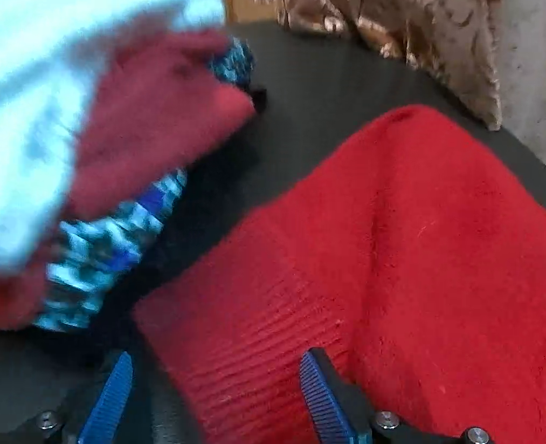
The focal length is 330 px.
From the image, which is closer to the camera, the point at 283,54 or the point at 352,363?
the point at 352,363

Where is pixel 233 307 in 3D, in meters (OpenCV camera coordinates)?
(-0.018, 0.040, 0.151)

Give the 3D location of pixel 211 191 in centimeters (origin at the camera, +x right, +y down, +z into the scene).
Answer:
(-4.0, -2.0, 21.5)

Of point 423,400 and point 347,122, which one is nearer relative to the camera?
point 423,400

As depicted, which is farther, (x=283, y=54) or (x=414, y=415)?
(x=283, y=54)

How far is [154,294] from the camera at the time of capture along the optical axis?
0.517ft

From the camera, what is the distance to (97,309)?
5.88 inches

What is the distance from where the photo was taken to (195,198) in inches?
8.29

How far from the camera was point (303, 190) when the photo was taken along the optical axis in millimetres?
208

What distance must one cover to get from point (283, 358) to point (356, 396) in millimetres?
56

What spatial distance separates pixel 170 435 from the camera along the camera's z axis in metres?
0.110

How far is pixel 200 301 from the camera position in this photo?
155 mm

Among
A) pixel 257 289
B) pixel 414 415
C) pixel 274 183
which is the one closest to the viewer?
pixel 414 415

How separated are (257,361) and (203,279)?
0.053 m

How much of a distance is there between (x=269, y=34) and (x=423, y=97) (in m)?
0.300

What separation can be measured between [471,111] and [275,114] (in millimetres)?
231

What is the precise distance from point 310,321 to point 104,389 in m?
0.095

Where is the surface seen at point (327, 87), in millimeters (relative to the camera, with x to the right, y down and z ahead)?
(63, -146, 338)

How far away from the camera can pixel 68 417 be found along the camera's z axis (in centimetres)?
5.8

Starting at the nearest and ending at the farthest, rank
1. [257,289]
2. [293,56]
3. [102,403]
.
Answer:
[102,403] → [257,289] → [293,56]

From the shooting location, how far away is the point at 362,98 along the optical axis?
1.057 ft

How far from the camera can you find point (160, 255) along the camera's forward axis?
0.177 metres

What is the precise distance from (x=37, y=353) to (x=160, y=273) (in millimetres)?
82
